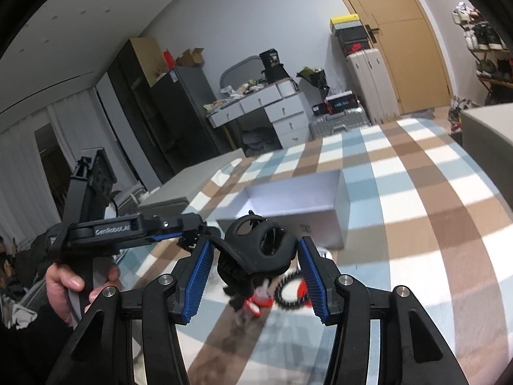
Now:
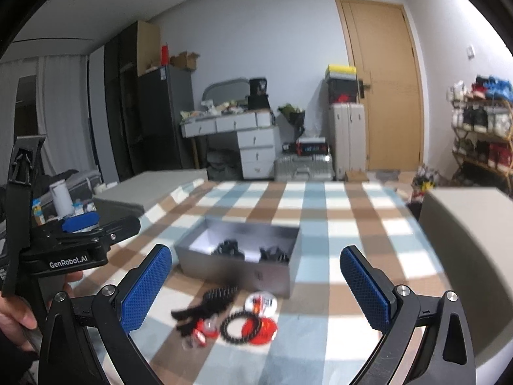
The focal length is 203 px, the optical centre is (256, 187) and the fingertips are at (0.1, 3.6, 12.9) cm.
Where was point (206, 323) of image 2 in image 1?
[258, 292]
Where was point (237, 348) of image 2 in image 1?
[294, 313]
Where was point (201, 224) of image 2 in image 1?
[243, 194]
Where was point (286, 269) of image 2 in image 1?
[334, 216]
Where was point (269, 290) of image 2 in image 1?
[321, 245]
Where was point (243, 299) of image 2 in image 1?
[296, 260]
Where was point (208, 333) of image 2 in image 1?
[262, 303]
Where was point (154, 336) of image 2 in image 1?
[209, 317]
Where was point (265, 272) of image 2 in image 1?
[313, 224]
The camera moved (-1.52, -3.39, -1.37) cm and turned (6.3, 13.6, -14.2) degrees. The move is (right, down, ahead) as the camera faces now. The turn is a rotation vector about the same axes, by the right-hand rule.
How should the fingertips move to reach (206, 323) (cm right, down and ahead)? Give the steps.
Match in image 1: (258, 292)
Lens distortion: too large to triangulate
Depth by eye ≈ 19.5 cm
Right of the camera ≈ -6.0 cm
Down from the camera ≈ 16.0 cm
From the fingertips = (right, down, depth) - fingertips = (-6.0, 16.0, 19.5) - (0.1, 3.6, 12.9) = (-6.1, 12.4, 6.6) cm
Between the fingers? no
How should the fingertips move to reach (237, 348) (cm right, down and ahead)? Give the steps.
Match in image 1: (294, 313)
Lens distortion: too large to triangulate
Depth by eye ≈ 17.7 cm
Right of the camera ≈ -2.2 cm
Down from the camera ≈ 18.4 cm
From the fingertips = (right, down, depth) - fingertips = (-2.2, 18.4, 17.7) - (0.1, 3.6, 12.9) = (-2.3, 14.8, 4.8) cm
Between the fingers? no
